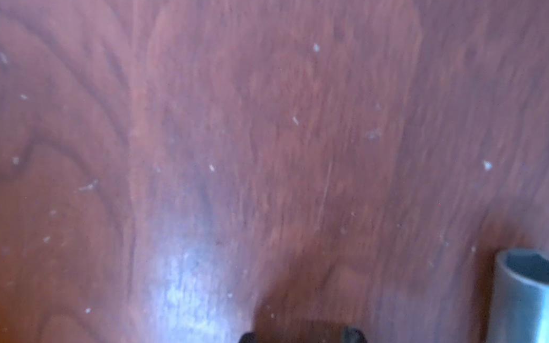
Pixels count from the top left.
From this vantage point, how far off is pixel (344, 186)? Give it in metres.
0.086 m

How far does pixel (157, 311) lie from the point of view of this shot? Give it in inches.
4.0 in

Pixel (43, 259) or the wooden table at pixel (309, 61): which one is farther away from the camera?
pixel (43, 259)

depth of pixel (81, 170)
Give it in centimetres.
9.3 cm

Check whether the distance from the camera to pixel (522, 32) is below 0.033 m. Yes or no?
no

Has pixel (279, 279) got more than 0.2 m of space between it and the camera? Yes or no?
no

